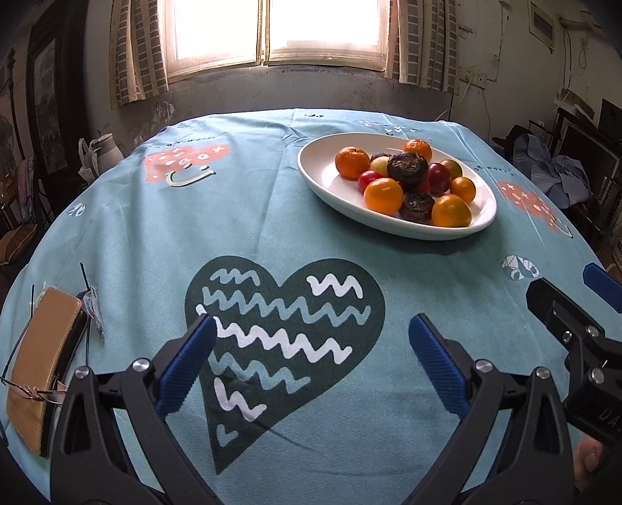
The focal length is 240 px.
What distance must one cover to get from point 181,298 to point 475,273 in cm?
25.2

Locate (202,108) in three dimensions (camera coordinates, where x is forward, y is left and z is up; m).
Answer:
(0.917, 0.515, 0.681)

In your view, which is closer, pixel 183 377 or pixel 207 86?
pixel 183 377

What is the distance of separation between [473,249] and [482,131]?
1.229 metres

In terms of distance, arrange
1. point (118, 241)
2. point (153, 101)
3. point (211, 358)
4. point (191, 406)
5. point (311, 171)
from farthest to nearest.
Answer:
point (153, 101) → point (311, 171) → point (118, 241) → point (211, 358) → point (191, 406)

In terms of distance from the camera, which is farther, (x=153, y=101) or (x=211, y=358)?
(x=153, y=101)

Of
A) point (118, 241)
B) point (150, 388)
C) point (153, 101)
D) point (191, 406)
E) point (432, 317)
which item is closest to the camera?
point (150, 388)

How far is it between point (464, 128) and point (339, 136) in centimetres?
48.2

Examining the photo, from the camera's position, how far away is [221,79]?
0.834m

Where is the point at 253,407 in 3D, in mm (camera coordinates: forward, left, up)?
(113, 32, -88)

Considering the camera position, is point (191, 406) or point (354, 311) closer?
point (191, 406)

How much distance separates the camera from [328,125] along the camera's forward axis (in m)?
0.428

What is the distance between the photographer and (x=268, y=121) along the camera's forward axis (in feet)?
1.501

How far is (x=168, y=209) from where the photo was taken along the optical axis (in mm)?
237

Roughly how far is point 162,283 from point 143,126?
121.2cm

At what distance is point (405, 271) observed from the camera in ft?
0.625

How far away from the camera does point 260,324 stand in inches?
6.09

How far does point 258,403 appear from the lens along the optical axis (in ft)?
0.380

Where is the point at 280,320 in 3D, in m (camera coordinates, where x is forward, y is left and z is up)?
(0.158, 0.020, -0.045)

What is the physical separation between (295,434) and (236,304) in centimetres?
9.7

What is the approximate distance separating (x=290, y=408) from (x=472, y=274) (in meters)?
0.186

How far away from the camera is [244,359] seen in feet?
0.444

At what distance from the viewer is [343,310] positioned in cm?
16.4
